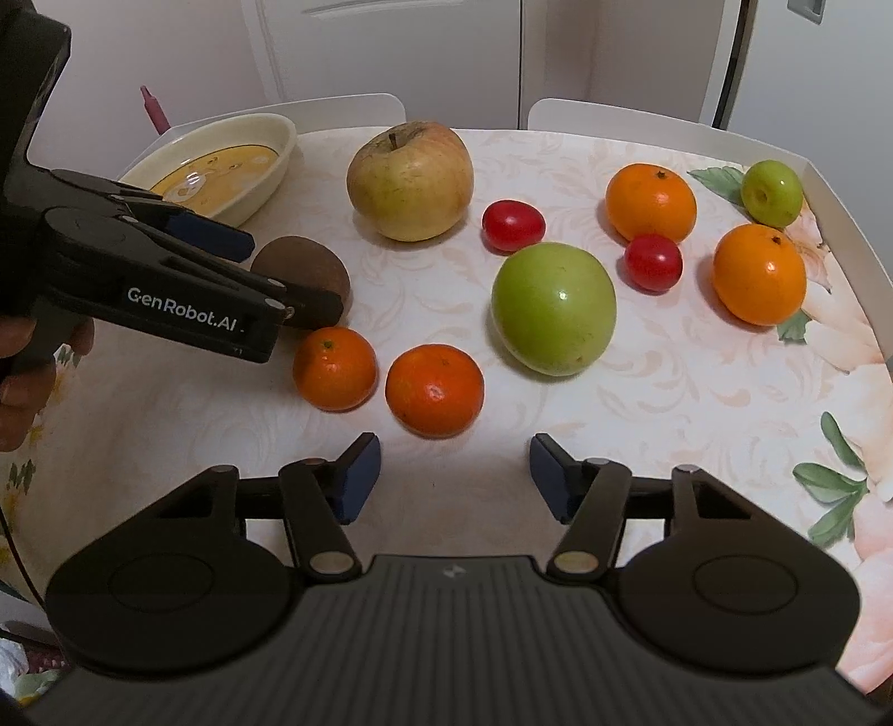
Were the small green apple near column 553, row 303 and the yellow apple near column 411, row 180 swapped, would the camera then see the yellow apple near column 411, row 180 to the right or left of the small green apple near column 553, row 303? right
If the yellow apple near column 411, row 180 and the small green apple near column 553, row 303 were packed in a box in reverse order from how the photo shows them, which side would the yellow apple near column 411, row 180 be on, left or right? right
